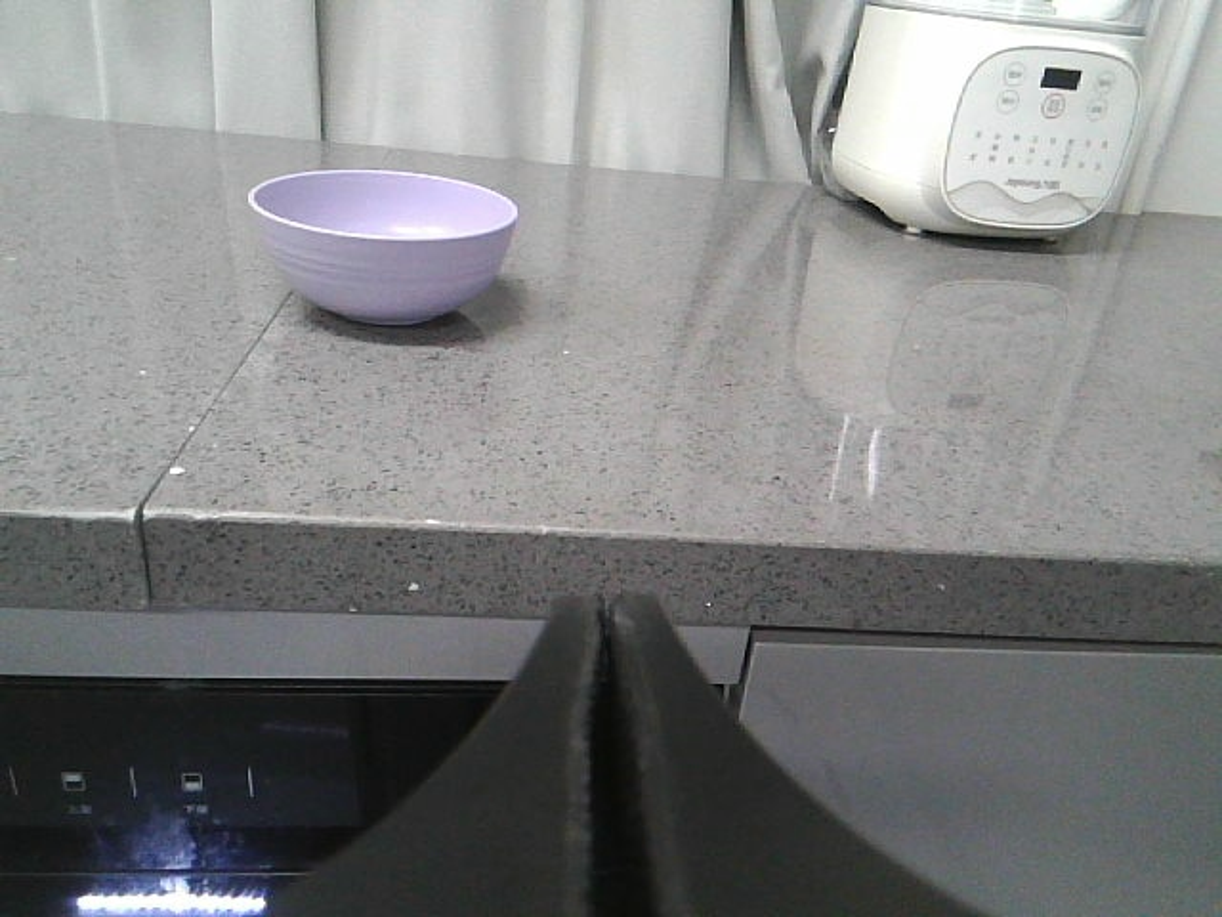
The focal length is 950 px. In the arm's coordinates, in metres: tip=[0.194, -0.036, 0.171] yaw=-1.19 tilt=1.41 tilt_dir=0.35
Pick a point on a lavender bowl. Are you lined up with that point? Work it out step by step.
Lavender bowl: pixel (379, 247)
Where the gripper would land if lowered vertically: below the picture
Gap right in the picture ~ -0.091 m
Gap up in the picture ~ 0.333 m
Picture right, in the arm's axes = (cos(yaw), sin(yaw)) = (cos(-1.19), sin(-1.19)) = (0.372, -0.928)
Picture up, in the arm's axes = (-sin(yaw), cos(yaw)) = (0.928, 0.372)
Move = gap right * picture right + gap up * picture up = -0.091 * (0.372, -0.928) + 0.333 * (0.928, 0.372) = (0.275, 0.208) m
New position = tip + move = (0.194, -0.036) + (0.275, 0.208) = (0.469, 0.172) m
Length of the move = sqrt(0.275**2 + 0.208**2) = 0.345 m
Lined up (within 0.02 m)? 0.345 >= 0.02, so no
